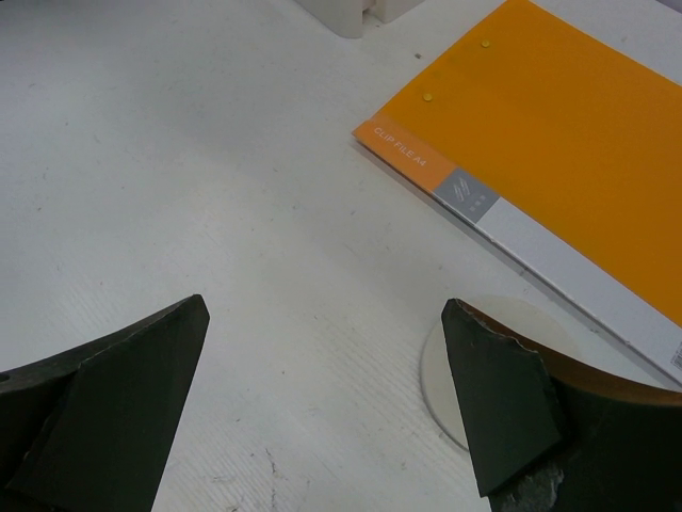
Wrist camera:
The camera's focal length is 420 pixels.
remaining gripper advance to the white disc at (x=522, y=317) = 80 millimetres
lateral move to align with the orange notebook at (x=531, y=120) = right 168 millimetres
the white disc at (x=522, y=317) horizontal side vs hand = right
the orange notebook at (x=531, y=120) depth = 356 millimetres
